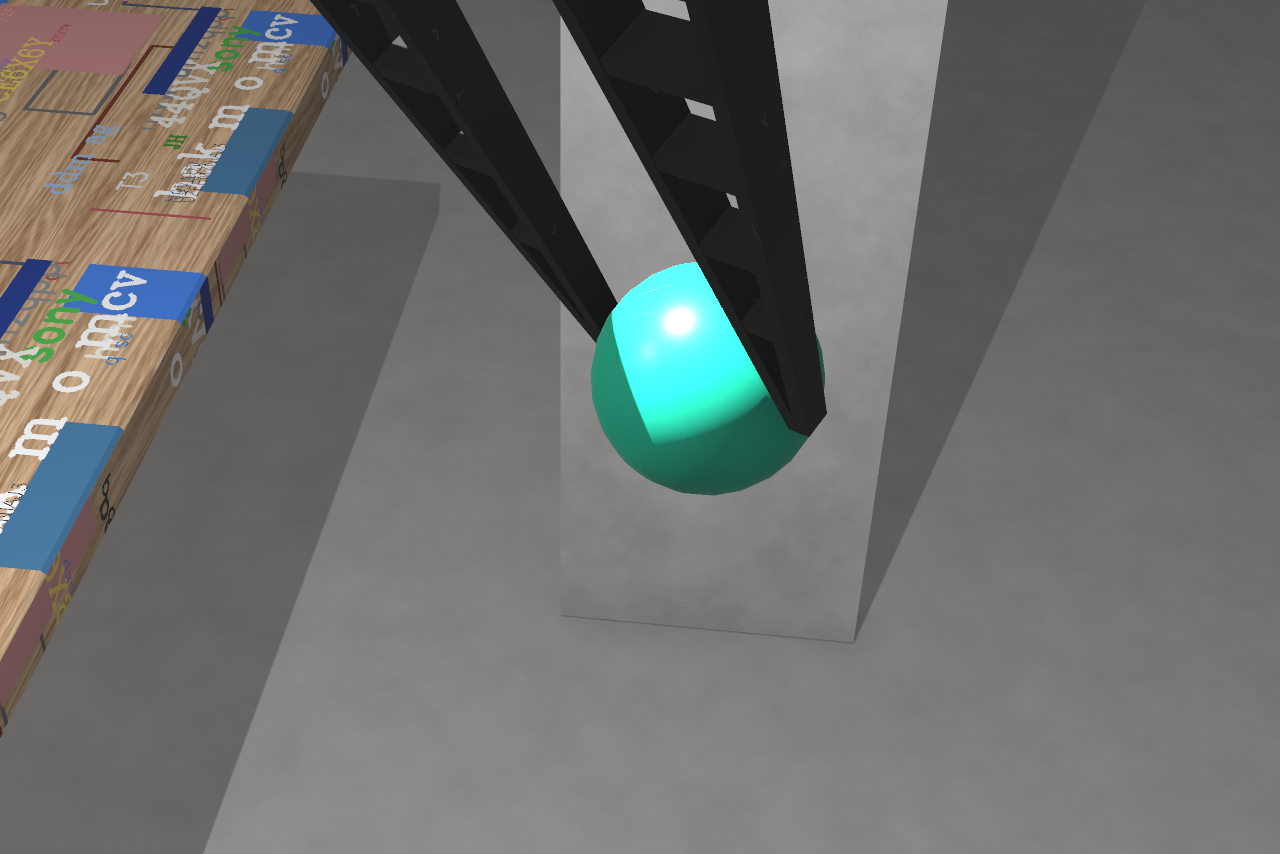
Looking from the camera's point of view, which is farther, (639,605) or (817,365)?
(639,605)

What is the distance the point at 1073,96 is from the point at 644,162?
7.108ft

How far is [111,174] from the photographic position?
895 millimetres

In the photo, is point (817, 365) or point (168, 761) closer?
point (817, 365)

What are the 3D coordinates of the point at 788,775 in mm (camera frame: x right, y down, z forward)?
(117, 275, 1385)

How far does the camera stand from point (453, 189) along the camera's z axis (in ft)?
6.776

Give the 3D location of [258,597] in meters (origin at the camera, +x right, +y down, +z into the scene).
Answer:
(-0.331, 0.148, 1.524)

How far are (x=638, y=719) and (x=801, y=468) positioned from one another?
24.5 centimetres

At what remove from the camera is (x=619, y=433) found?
0.953ft

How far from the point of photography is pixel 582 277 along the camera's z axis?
0.977ft

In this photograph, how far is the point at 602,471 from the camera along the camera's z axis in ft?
4.617

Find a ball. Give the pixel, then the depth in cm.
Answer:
[686, 390], 28.1 cm

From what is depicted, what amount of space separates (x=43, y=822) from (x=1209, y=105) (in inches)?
66.37

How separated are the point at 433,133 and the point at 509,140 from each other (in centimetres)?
1.4

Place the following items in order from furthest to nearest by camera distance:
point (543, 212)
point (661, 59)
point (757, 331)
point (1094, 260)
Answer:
point (1094, 260) → point (543, 212) → point (757, 331) → point (661, 59)

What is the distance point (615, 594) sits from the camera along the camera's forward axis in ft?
4.889

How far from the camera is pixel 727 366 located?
28.0cm

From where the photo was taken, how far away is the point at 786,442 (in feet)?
0.948
